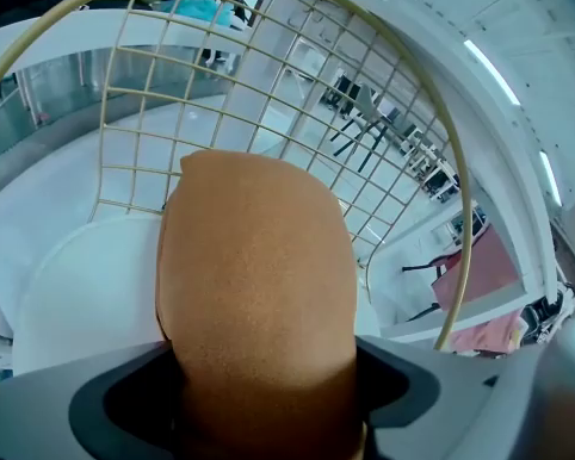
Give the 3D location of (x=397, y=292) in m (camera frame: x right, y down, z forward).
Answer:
(0.843, 0.448, 1.223)

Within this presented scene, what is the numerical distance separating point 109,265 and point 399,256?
180.7cm

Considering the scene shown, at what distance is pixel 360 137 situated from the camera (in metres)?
0.22

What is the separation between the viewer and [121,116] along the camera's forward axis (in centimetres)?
58.7

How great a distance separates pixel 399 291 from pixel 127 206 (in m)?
1.57

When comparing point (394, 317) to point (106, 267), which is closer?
point (106, 267)

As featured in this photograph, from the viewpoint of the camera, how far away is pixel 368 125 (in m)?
0.22

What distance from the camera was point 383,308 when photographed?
1.07 m

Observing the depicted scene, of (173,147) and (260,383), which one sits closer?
(260,383)

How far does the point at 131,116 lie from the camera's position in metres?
0.64

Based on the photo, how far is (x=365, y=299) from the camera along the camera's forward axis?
25.3 cm

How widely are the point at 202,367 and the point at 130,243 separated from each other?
16.0 centimetres

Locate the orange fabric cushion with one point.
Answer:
(255, 293)

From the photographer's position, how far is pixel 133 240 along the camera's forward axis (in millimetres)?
144

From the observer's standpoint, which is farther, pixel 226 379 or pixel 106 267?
pixel 106 267

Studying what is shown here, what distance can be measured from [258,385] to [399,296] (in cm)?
150.1

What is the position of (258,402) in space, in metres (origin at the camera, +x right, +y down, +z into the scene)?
(-0.009, 0.062, 0.047)

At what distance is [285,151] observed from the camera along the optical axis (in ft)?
0.72
